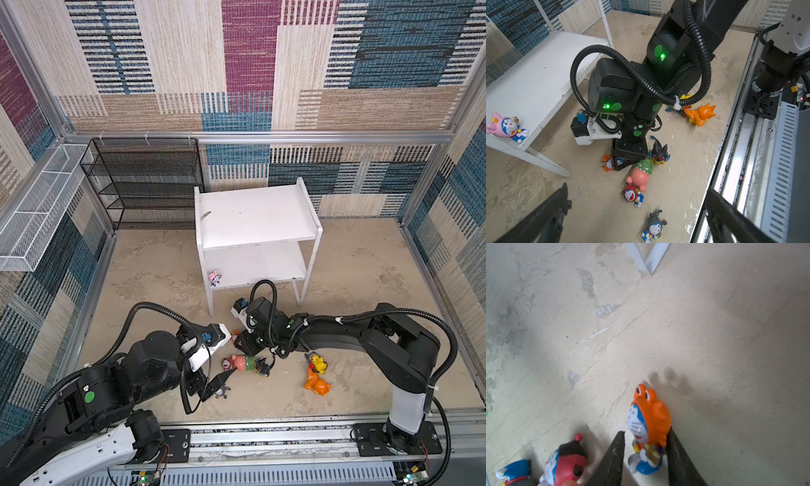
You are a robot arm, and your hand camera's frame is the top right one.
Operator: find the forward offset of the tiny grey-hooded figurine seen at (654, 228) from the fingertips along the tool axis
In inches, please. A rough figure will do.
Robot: ~3 inches
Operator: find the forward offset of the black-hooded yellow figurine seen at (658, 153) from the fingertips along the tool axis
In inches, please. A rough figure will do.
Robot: ~7 inches
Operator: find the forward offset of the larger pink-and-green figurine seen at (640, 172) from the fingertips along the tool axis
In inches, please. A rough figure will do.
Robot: ~6 inches
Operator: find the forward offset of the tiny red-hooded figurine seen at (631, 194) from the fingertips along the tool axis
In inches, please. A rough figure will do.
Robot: ~5 inches
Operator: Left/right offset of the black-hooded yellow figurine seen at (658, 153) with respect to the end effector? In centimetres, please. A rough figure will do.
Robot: 5 centimetres to the right
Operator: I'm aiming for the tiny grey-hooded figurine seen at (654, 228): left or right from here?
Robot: Right
